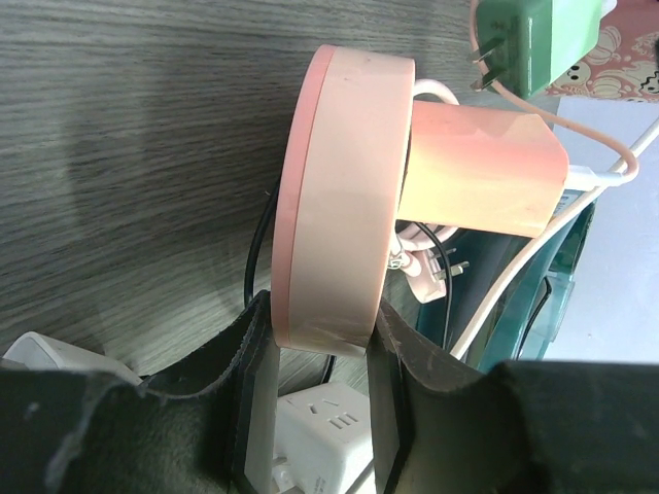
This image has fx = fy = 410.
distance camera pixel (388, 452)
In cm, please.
8.8cm
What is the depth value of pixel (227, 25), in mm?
127mm
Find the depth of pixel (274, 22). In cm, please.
14.1cm
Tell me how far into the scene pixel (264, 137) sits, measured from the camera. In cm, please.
15.3cm
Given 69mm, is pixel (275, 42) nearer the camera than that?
Nope
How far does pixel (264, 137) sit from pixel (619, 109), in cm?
61.5cm
